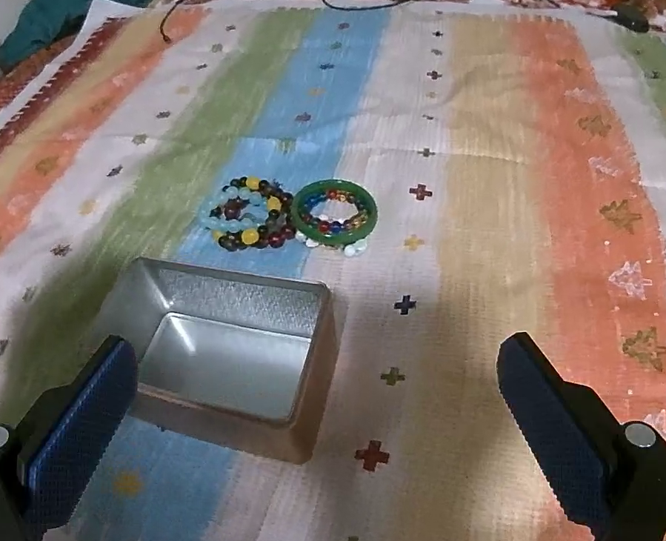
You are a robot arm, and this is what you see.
| the empty rectangular metal tin at x=227, y=354 range from camera | 314 mm |
